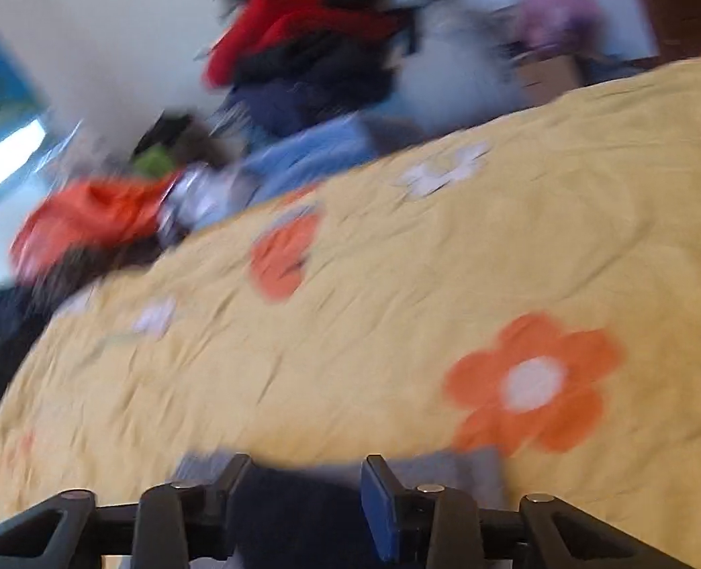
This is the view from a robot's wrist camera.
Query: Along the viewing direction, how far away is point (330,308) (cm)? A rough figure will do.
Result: About 40 cm
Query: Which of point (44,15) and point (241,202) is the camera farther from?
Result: Point (44,15)
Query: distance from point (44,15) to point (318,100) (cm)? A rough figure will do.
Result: About 206 cm
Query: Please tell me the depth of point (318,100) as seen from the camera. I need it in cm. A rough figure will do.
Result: About 152 cm
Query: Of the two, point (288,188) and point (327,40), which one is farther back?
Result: Point (327,40)
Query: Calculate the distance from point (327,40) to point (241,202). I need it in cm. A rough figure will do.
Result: About 91 cm
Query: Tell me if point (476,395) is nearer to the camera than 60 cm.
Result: Yes
